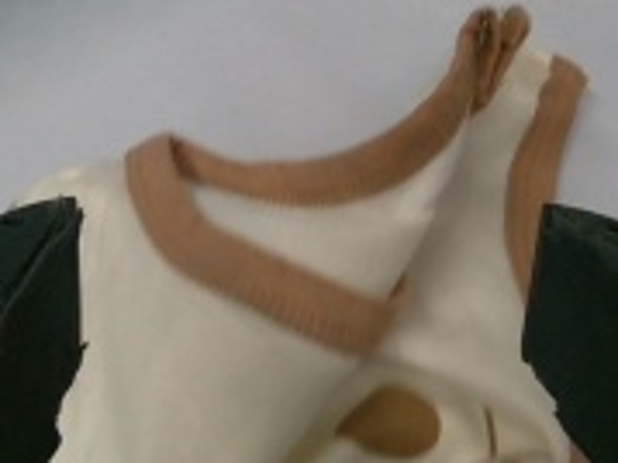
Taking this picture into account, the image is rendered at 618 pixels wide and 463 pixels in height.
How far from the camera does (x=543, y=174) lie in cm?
20.8

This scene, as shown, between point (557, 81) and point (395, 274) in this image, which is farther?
point (557, 81)

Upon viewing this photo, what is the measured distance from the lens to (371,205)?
19.0 centimetres

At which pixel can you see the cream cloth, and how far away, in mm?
[260,364], 167 mm

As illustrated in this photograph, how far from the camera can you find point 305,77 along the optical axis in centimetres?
22.7

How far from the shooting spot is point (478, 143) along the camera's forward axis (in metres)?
0.213

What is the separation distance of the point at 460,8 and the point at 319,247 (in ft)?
0.345

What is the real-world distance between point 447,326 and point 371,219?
0.101 feet

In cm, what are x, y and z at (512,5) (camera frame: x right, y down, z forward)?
(6.3, -7.1, 24.0)

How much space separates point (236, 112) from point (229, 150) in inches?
0.55

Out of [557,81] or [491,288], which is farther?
[557,81]

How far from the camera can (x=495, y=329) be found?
0.182 metres

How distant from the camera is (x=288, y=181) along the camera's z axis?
0.642 ft

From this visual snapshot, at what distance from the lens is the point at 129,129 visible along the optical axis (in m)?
0.218

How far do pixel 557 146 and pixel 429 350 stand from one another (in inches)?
2.85

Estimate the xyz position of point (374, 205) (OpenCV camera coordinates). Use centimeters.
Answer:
(1.6, -0.7, 19.0)

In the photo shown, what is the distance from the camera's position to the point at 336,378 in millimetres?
170
